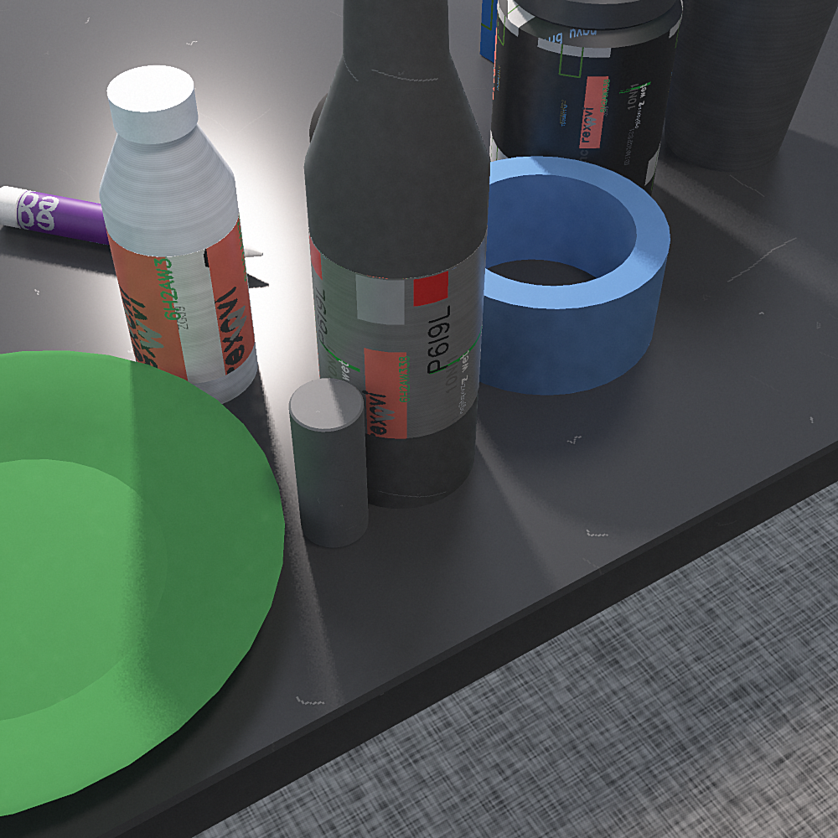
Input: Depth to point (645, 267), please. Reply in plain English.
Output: It's roughly 505 millimeters from the lens.
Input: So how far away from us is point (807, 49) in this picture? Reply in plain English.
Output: About 581 millimeters.
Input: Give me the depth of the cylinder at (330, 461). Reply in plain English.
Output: The depth is 430 millimeters.
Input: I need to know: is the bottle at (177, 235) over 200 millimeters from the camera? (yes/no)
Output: Yes.
